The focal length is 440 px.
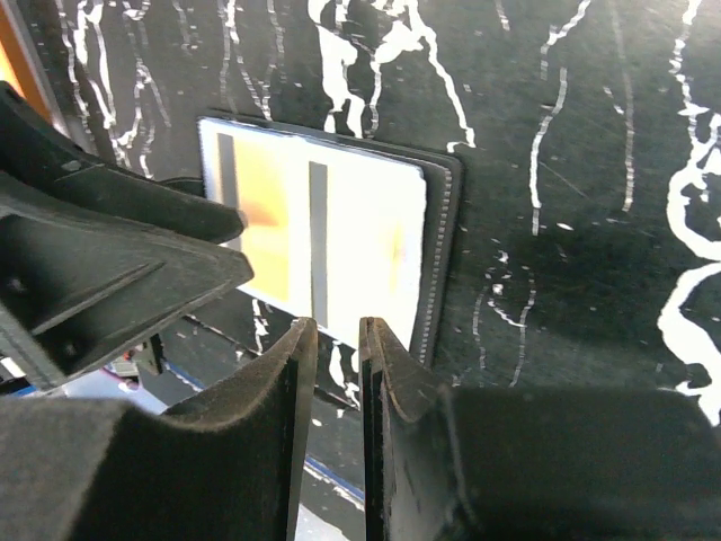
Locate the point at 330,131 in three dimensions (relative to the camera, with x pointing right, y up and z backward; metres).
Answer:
(-0.014, 0.064, -0.196)

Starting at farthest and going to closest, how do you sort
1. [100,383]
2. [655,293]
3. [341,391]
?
1. [100,383]
2. [341,391]
3. [655,293]

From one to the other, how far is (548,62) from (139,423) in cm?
15.0

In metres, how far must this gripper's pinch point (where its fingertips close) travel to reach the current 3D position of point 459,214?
0.066

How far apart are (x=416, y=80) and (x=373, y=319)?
9.2cm

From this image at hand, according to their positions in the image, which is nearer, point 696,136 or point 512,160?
point 696,136

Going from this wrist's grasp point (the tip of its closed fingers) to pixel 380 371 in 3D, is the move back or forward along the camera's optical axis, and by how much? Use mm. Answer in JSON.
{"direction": "back", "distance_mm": 54}

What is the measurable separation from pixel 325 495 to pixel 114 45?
1.075ft

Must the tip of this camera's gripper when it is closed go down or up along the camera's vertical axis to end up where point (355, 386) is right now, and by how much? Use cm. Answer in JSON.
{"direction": "down", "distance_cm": 4.6}

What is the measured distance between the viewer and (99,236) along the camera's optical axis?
155mm

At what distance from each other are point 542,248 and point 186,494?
14.6 centimetres

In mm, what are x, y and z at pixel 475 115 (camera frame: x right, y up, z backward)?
(41, 56, -156)

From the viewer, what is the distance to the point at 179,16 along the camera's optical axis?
0.227m

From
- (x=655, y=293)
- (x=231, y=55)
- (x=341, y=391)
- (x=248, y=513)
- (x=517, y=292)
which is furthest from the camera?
(x=341, y=391)

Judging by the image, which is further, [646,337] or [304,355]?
[646,337]

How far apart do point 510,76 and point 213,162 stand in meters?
0.157

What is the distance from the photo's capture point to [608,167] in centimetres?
13.7

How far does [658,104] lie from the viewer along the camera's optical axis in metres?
0.124

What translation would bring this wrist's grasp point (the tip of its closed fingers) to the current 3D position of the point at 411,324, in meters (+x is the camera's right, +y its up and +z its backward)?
(0.030, -0.005, -0.047)

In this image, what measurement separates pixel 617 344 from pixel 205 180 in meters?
0.214

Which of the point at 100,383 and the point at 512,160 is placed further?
the point at 100,383

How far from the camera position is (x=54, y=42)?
31.2 cm

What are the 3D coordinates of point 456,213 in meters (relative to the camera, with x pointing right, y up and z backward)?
(0.037, 0.024, -0.174)

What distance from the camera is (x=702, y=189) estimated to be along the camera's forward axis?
0.412ft

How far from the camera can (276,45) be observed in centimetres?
19.7

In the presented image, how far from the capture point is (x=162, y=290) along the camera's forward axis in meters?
0.172

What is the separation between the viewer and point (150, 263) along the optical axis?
0.165m
